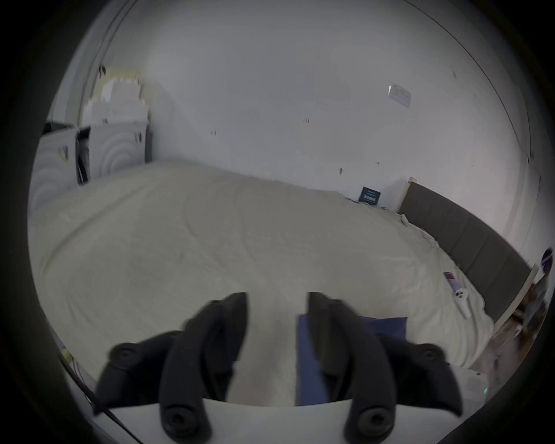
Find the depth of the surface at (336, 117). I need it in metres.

approx. 0.94 m

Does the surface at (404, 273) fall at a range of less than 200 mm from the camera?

no

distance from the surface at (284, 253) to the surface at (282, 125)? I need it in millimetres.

approx. 950 mm

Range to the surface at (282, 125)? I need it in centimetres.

approx. 100 cm

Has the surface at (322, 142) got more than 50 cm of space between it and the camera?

yes

